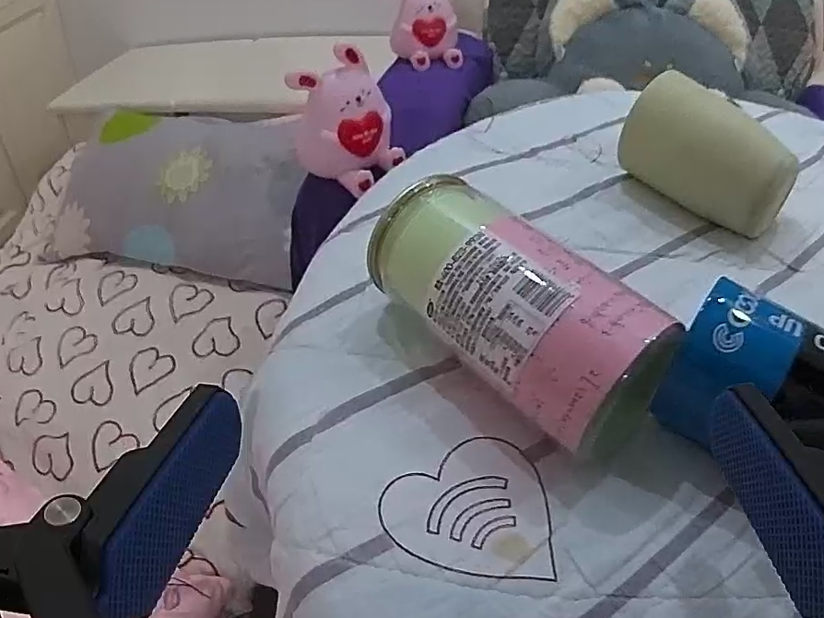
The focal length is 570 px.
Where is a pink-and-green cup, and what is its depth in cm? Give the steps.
Pixel: (522, 320)
Edge pixels: (476, 375), (562, 245)
Apparent span = √((562 - 476)² + (375 - 245)²) = 156 px
Physical span ≈ 6.1 cm
Distance = focal length · physical span / apparent span = 570 · 6.1 / 156 = 22.3 cm
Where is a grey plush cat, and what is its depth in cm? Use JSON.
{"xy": [632, 43], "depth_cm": 89.6}
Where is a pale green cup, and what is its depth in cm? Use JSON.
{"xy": [706, 154], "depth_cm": 32.0}
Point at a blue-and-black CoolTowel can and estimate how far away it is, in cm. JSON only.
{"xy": [771, 366], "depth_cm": 18.1}
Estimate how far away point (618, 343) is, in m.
0.187
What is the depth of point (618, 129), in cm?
43.8
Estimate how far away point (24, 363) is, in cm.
74.4
